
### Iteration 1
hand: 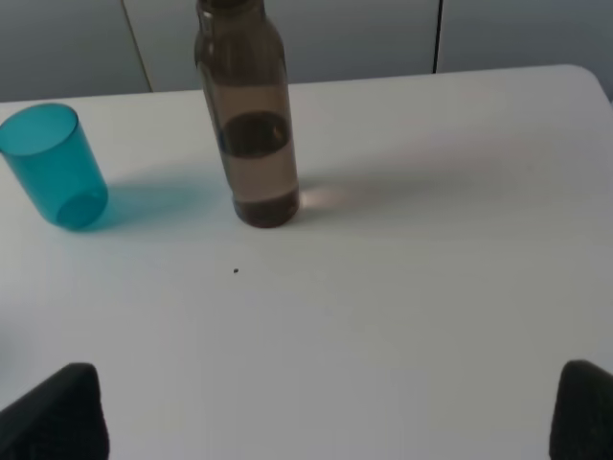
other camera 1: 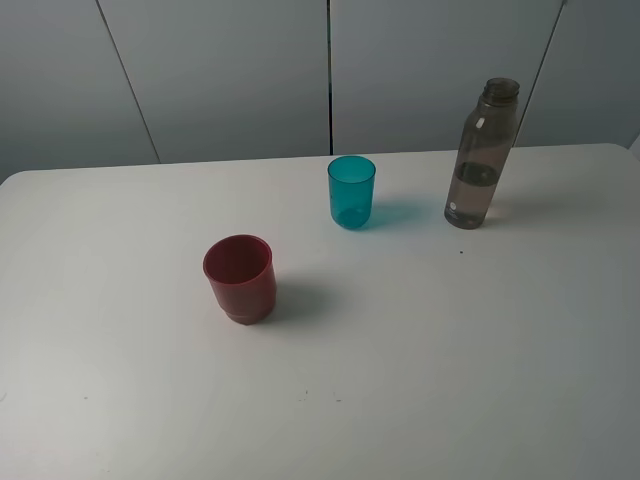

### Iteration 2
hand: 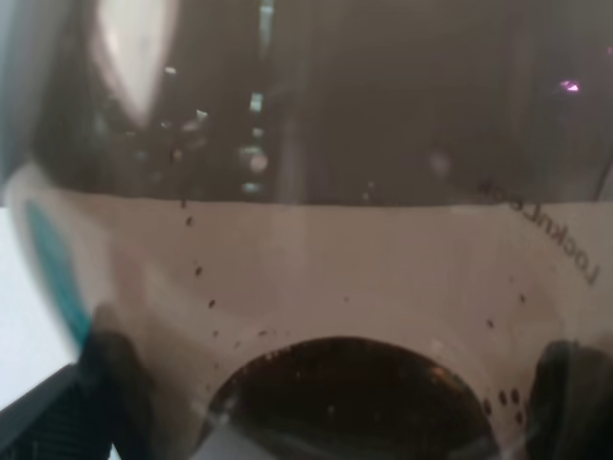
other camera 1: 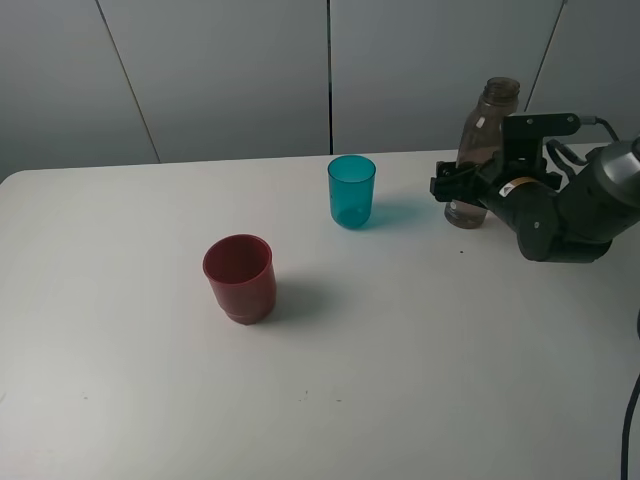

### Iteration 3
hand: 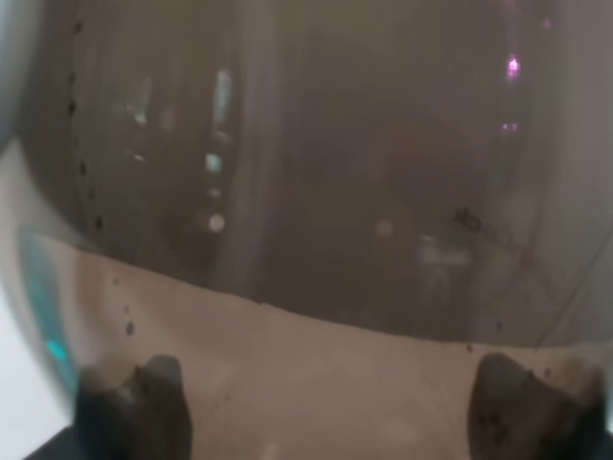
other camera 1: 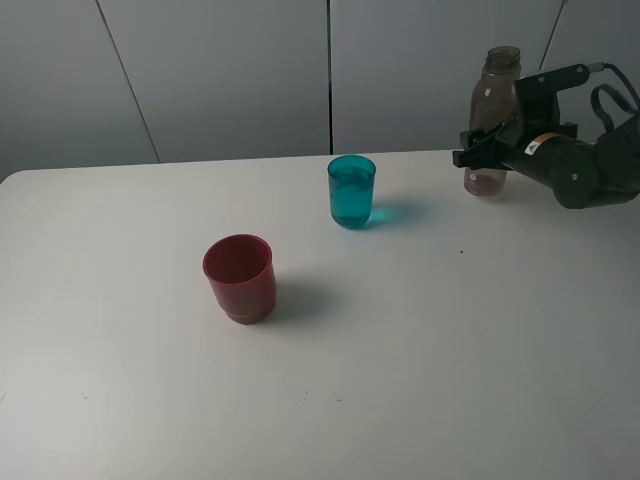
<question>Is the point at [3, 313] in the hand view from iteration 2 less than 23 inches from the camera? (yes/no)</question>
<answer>Yes</answer>
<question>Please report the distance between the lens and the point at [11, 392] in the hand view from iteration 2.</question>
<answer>9.4 inches</answer>
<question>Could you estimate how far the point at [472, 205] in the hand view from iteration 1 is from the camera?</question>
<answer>18.3 inches</answer>
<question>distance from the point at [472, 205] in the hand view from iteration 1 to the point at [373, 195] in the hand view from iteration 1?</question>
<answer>3.1 inches</answer>
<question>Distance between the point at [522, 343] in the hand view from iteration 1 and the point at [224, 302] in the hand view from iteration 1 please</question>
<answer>8.0 inches</answer>
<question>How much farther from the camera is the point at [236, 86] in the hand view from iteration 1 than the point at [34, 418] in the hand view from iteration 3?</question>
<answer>4.7 inches</answer>
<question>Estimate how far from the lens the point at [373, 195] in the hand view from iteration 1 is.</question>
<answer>19.0 inches</answer>
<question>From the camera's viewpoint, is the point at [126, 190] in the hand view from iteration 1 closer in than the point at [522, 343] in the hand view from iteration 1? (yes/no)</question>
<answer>No</answer>
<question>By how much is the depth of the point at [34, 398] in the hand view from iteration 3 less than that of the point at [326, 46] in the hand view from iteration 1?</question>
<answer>17.5 inches</answer>
